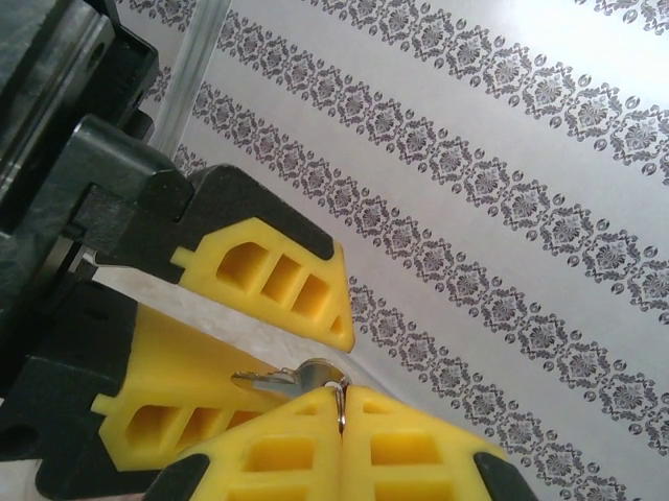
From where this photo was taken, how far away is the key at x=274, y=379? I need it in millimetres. 113
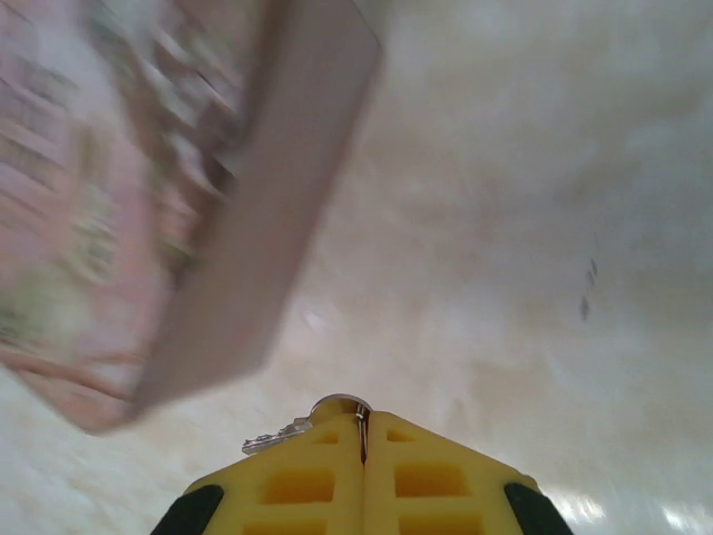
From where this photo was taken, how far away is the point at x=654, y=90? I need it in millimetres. 156
